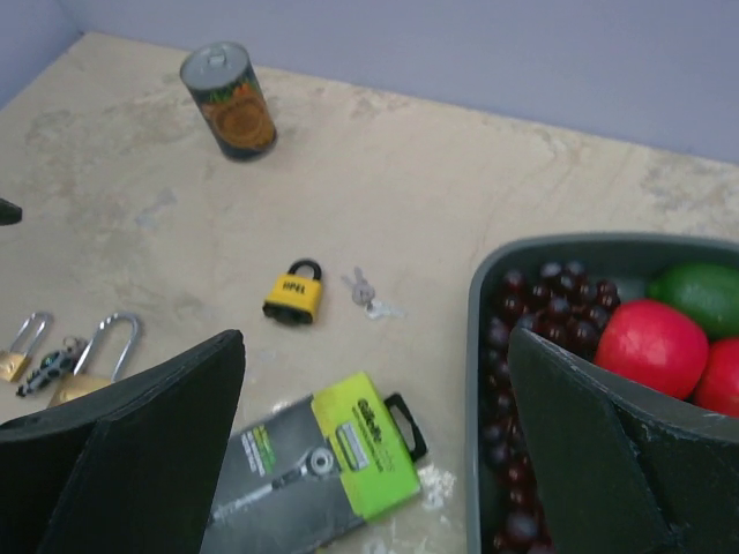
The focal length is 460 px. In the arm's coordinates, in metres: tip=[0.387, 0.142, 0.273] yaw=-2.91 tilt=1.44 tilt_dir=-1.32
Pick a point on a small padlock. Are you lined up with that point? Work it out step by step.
Small padlock: at (293, 300)
Spot straight below the gripper: (409, 460)
Offset right in the image ≈ -0.102 m
Offset up in the image ≈ 0.144 m
Image right, in the arm's axes = (cos(yaw), sin(yaw)) = (cos(-2.91), sin(-2.91)) = (-0.973, -0.230)
Image up, in the arm's axes = (-sin(yaw), cos(yaw)) = (0.230, -0.973)
Move = offset right · image right + offset up · image up = -0.102 · (-0.973, -0.230) + 0.144 · (0.230, -0.973) = (0.132, -0.117) m
Goal = tip + move = (0.387, 0.142) + (0.132, -0.117) = (0.519, 0.025) m
Distance to move = √(0.132² + (-0.117)²) = 0.176 m
Lined up (within 0.02 m)? 0.176 ≥ 0.02, so no
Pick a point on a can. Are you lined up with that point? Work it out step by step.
Can: at (216, 74)
Spot straight below the gripper: (409, 460)
Offset right in the image ≈ -0.183 m
Offset up in the image ≈ 0.366 m
Image right, in the arm's axes = (cos(yaw), sin(yaw)) = (cos(-2.91), sin(-2.91)) = (-0.973, -0.230)
Image up, in the arm's axes = (-sin(yaw), cos(yaw)) = (0.230, -0.973)
Move = offset right · image right + offset up · image up = -0.183 · (-0.973, -0.230) + 0.366 · (0.230, -0.973) = (0.262, -0.314) m
Goal = tip + move = (0.387, 0.142) + (0.262, -0.314) = (0.649, -0.172) m
Distance to move = √(0.262² + (-0.314)²) = 0.409 m
Lined up (within 0.02 m)? 0.409 ≥ 0.02, so no
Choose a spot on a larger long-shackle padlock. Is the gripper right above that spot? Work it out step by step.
Larger long-shackle padlock: at (75, 386)
Spot straight below the gripper: (409, 460)
Offset right in the image ≈ -0.306 m
Offset up in the image ≈ 0.074 m
Image right, in the arm's axes = (cos(yaw), sin(yaw)) = (cos(-2.91), sin(-2.91)) = (-0.973, -0.230)
Image up, in the arm's axes = (-sin(yaw), cos(yaw)) = (0.230, -0.973)
Move = offset right · image right + offset up · image up = -0.306 · (-0.973, -0.230) + 0.074 · (0.230, -0.973) = (0.315, -0.002) m
Goal = tip + move = (0.387, 0.142) + (0.315, -0.002) = (0.702, 0.140) m
Distance to move = √(0.315² + (-0.002)²) = 0.315 m
Lined up (within 0.02 m)? 0.315 ≥ 0.02, so no
